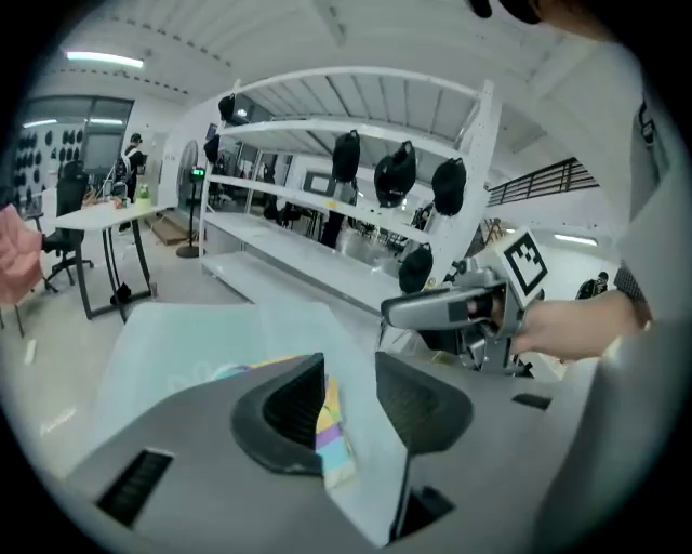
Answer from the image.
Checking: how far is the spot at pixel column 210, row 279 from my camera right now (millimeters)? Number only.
1439
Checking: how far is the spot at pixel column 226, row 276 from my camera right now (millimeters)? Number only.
1324
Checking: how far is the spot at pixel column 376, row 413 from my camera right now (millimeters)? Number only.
288
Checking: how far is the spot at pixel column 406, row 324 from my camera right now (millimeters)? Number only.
148
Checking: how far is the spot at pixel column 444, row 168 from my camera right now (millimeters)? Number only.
552
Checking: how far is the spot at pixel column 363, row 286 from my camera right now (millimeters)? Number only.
1012
